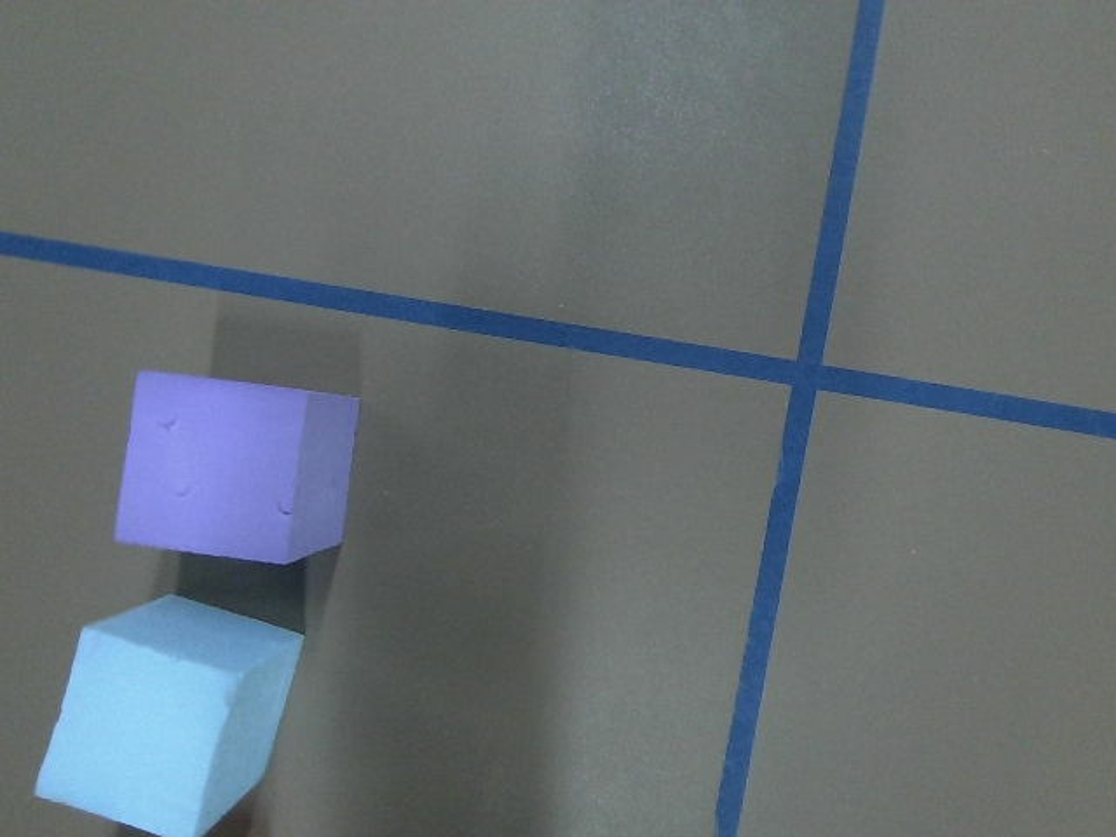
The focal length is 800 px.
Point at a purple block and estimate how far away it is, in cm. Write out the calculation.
Position in the image: (238, 466)
Opposite edges: (126, 455), (348, 484)
Size in pixels = sqrt((348 - 126)^2 + (484 - 455)^2) = 224 px
Actual size: about 8.0 cm
Depth = focal length * actual size / size in pixels = 800 * 8.0 / 224 = 28.6 cm
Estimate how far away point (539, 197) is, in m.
0.332
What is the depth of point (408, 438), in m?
0.333
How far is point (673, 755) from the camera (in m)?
0.324
